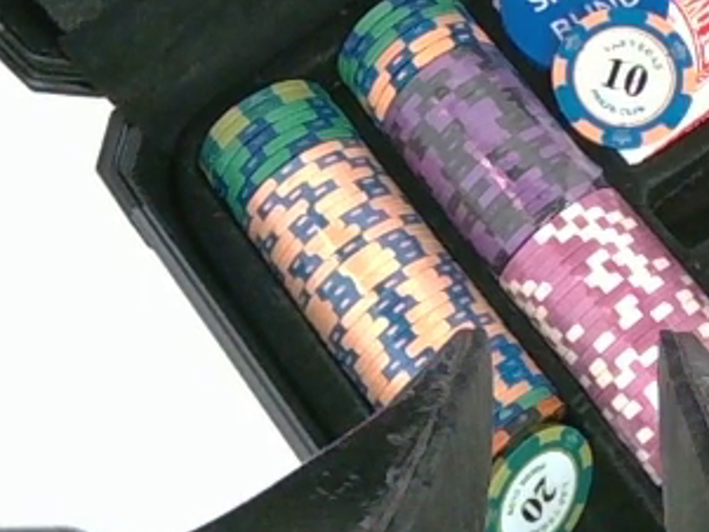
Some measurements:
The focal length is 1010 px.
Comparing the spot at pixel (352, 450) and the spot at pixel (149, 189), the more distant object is the spot at pixel (149, 189).
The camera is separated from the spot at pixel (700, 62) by 27.1 cm.
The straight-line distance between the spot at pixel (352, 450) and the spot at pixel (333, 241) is 16.2 cm.
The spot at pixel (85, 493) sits 30.7 cm from the camera.
